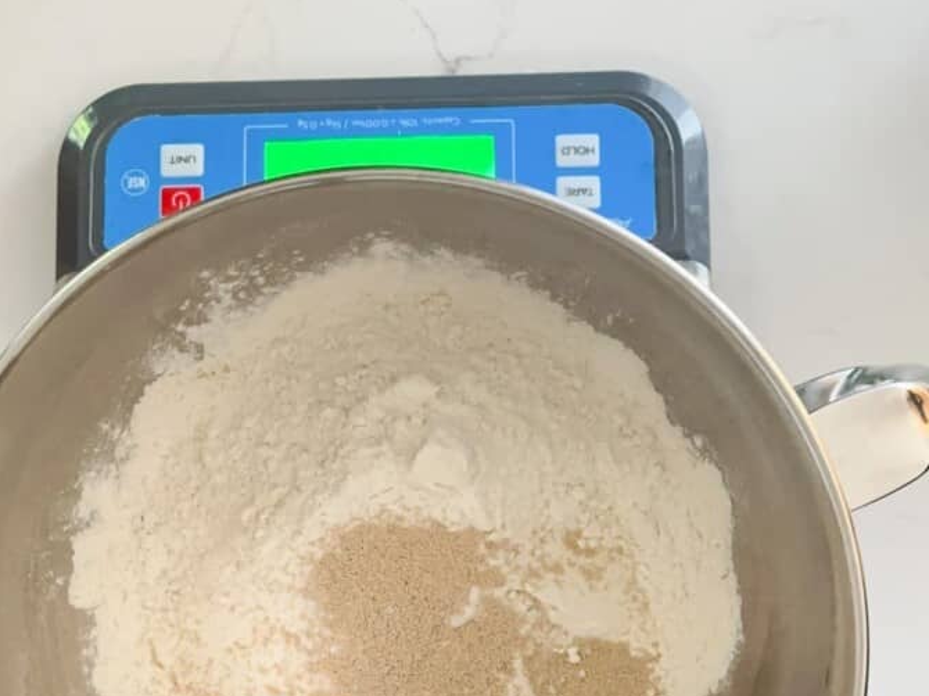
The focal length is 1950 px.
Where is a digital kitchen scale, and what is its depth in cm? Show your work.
Position in the image: (387, 128)
Edge pixels: (63, 150), (699, 144)
Size in pixels = √((699 − 63)² + (150 − 144)²) = 636 px
Physical size ≈ 18.9 cm
Depth = focal length × physical size / size in pixels = 1950 × 18.9 / 636 = 57.9 cm
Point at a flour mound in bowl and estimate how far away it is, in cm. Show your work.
Position in the image: (398, 566)
Edge pixels: (68, 584), (728, 560)
Size in pixels = √((728 − 68)² + (584 − 560)²) = 660 px
Physical size ≈ 19.0 cm
Depth = focal length × physical size / size in pixels = 1950 × 19.0 / 660 = 56.1 cm
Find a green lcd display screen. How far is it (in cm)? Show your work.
Position in the image: (383, 154)
Edge pixels: (264, 157), (494, 151)
Size in pixels = √((494 − 264)² + (157 − 151)²) = 230 px
Physical size ≈ 6.8 cm
Depth = focal length × physical size / size in pixels = 1950 × 6.8 / 230 = 57.7 cm
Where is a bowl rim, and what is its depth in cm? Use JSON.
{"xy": [609, 237], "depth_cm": 48.1}
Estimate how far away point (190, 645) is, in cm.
56.6
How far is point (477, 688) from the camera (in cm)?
57.1
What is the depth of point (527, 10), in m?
0.59
